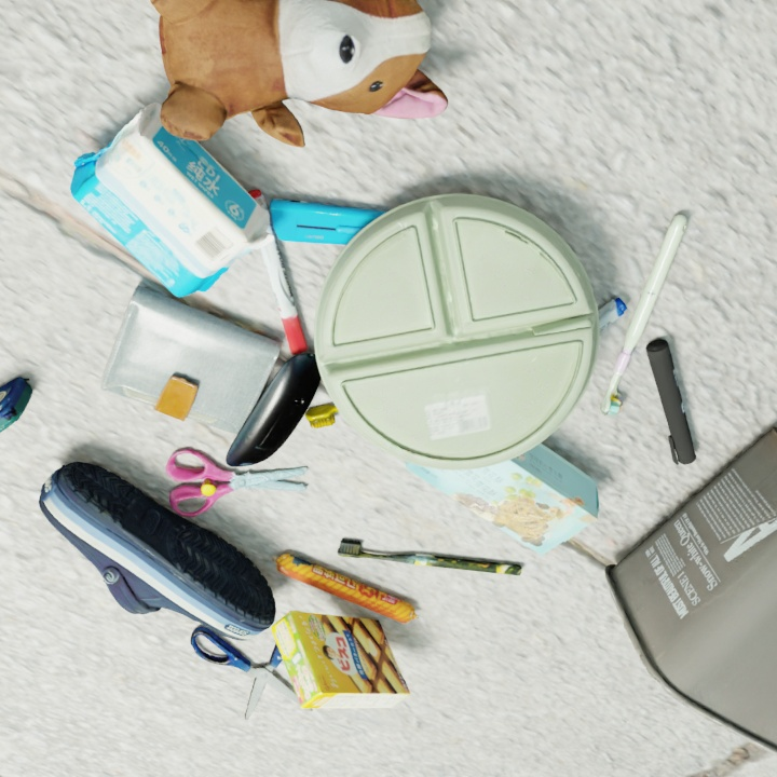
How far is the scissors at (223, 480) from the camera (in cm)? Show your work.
Edge pixels: (165, 469), (307, 469)
Real size across the line of sight ≈ 13.2 cm
Apparent size = 307 − 165 = 142 px
Focal length ≈ 990 px
Depth = focal length × real size / apparent size = 990 × 13.2 / 142 = 92.0 cm
